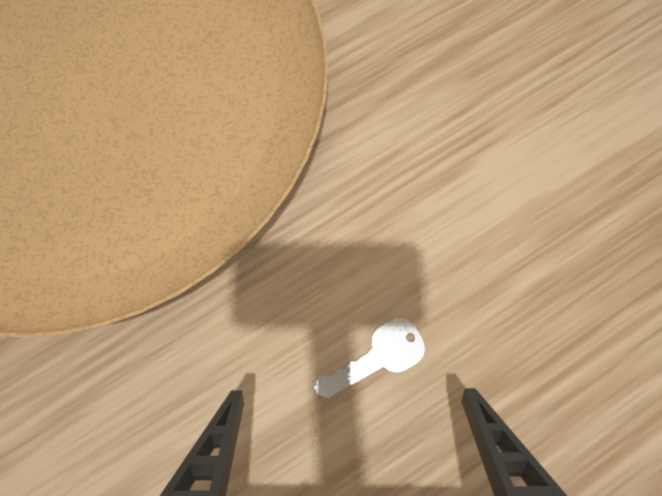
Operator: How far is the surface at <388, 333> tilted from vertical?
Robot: ~90°
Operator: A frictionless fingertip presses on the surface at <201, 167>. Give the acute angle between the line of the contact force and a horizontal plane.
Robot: ~90°
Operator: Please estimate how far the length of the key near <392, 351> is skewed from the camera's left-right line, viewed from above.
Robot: ~28°
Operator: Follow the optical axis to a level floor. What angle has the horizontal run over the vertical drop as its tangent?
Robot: ~15°
